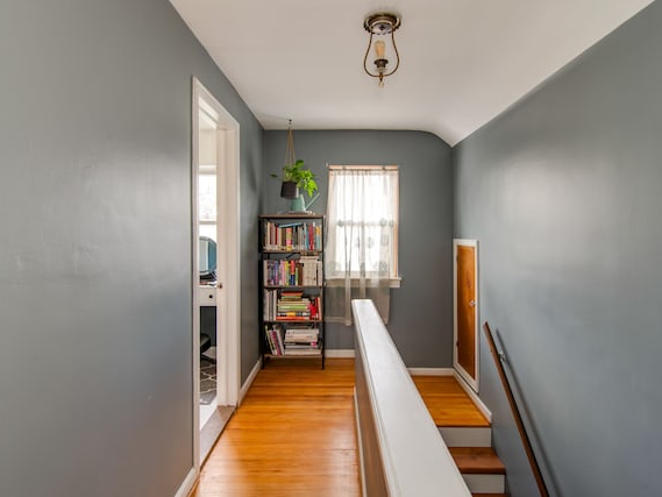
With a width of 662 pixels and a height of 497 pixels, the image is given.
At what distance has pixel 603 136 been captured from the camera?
172 cm

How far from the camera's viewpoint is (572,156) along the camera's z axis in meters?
1.97

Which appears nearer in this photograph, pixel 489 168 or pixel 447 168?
pixel 489 168

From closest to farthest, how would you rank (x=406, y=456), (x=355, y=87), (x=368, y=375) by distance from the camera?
(x=406, y=456), (x=368, y=375), (x=355, y=87)

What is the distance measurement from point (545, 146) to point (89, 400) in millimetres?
2525

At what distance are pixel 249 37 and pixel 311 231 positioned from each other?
2032 mm

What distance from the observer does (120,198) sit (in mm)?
1501

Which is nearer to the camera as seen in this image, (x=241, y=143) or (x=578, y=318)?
(x=578, y=318)

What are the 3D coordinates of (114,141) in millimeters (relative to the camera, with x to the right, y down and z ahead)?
(-788, -391, 1447)

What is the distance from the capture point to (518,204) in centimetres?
267

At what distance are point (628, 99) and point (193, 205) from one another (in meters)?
2.13

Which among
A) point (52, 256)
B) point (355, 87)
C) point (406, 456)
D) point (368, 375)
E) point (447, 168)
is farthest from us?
point (447, 168)

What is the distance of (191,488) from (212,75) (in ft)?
8.16

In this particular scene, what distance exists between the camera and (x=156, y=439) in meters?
1.79

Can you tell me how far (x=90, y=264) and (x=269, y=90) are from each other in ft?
7.40

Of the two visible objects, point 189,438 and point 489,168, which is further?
point 489,168

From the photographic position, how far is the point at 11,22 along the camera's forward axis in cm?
100

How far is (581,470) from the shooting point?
6.17ft

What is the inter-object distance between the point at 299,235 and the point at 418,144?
5.43ft

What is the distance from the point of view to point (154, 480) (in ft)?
5.78

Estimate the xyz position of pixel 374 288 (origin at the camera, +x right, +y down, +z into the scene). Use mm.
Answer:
(473, 432, 4255)

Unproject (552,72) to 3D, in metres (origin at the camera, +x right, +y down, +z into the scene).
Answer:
(1.24, -0.99, 2.16)

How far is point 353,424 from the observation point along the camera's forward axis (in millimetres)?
2958
